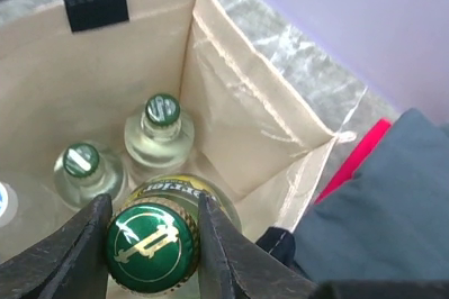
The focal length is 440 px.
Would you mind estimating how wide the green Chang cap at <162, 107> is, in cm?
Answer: 2.7 centimeters
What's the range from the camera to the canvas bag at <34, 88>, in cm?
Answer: 31.4 centimeters
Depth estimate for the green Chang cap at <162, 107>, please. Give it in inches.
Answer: 13.5 inches
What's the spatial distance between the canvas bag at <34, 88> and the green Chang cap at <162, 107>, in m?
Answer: 0.096 meters
